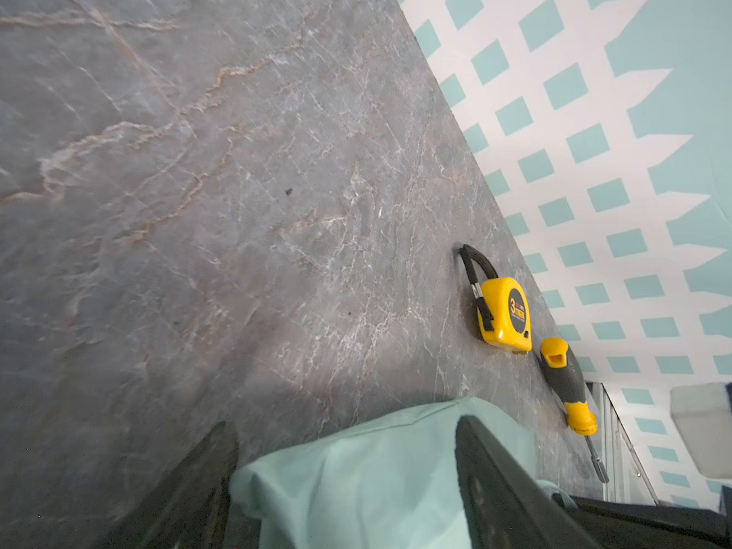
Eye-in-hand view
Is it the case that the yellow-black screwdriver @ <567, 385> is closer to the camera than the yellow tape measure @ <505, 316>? No
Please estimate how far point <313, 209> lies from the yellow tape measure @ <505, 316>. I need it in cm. 17.4
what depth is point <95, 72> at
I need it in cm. 10.5
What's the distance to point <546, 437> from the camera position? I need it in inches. 12.5
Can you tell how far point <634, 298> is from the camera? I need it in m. 0.408
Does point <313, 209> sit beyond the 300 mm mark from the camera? No
